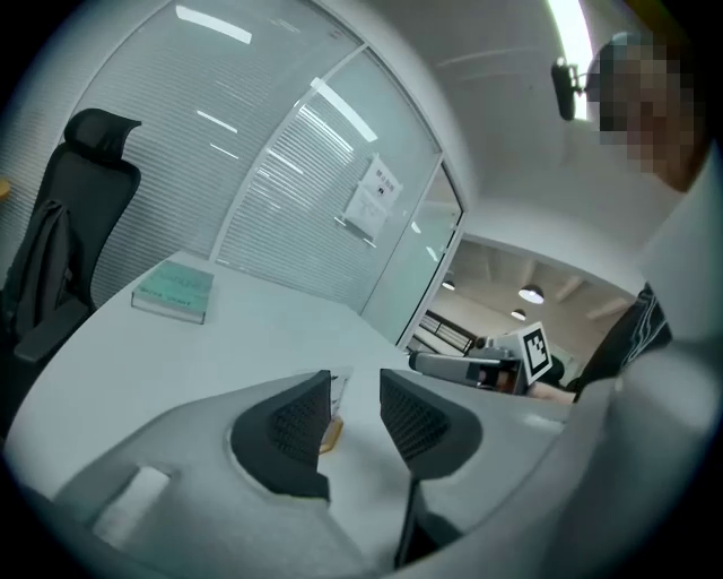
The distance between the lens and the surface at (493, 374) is 6.1 in.
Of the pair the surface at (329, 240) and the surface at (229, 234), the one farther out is the surface at (329, 240).
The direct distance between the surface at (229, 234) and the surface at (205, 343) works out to 24.1 in.
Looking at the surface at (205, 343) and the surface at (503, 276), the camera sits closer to the surface at (205, 343).
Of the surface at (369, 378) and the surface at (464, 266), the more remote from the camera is the surface at (464, 266).
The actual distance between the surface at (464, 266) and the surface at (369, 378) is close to 240.5 in.
